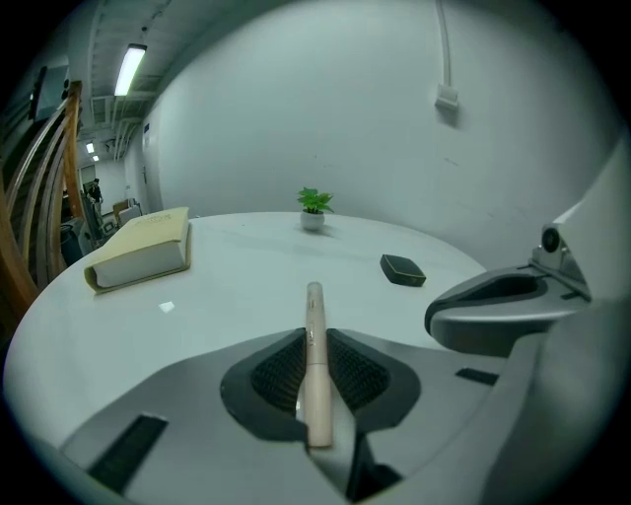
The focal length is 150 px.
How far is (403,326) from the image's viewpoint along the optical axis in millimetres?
151

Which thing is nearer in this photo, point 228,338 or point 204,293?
point 228,338

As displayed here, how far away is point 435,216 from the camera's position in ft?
1.780

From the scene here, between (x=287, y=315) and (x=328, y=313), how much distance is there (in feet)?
0.152

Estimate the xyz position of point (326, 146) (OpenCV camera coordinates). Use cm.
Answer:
(6.1, -50.9, 61.2)

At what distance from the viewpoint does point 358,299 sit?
7.32 inches

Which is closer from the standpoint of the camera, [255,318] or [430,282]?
[255,318]

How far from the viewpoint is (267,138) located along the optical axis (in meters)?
0.702

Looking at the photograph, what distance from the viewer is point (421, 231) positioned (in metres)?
0.591

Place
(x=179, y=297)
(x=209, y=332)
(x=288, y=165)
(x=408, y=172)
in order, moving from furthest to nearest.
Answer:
(x=288, y=165) → (x=408, y=172) → (x=179, y=297) → (x=209, y=332)

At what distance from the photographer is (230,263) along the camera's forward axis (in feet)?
0.698

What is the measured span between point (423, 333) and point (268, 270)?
22.2cm

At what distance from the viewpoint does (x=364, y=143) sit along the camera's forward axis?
546 millimetres

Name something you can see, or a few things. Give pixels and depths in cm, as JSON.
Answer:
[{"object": "slim beige makeup stick", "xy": [315, 368], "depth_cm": 9.0}]

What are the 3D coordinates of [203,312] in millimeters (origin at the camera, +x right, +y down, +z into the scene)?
(-118, 63, 132)

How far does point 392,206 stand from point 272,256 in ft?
1.966

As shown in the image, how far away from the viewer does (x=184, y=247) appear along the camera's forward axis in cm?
20.7

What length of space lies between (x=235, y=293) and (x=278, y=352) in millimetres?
122
